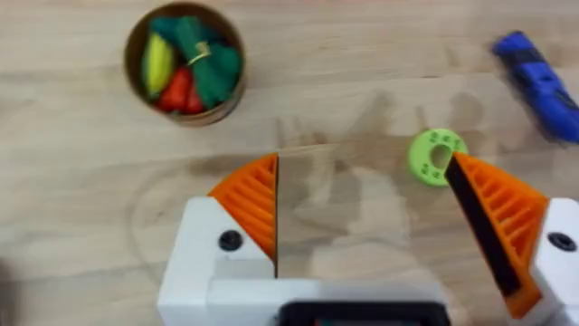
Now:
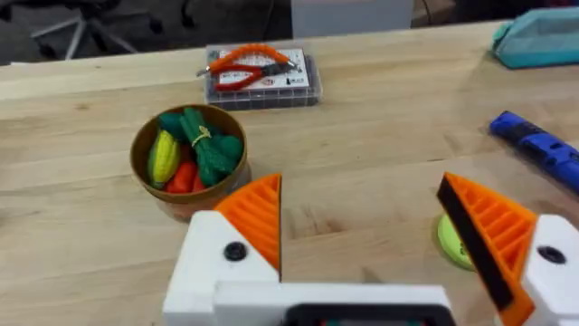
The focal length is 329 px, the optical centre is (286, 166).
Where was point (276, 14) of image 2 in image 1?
out of view
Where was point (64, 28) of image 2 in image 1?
out of view
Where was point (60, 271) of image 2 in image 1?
[73, 243]
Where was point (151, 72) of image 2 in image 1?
hidden
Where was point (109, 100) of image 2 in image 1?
hidden
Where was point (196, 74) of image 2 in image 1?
hidden
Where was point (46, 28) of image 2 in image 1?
out of view
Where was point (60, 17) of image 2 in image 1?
out of view
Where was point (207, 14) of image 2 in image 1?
out of view
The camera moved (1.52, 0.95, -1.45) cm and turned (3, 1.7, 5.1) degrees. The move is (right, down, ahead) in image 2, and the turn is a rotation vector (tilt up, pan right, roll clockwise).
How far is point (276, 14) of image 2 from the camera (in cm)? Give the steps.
Match in image 1: out of view, so can't triangulate
Depth ≈ 201.6 cm
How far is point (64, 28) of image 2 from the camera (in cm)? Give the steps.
Match in image 1: out of view, so can't triangulate
Depth ≈ 178.7 cm
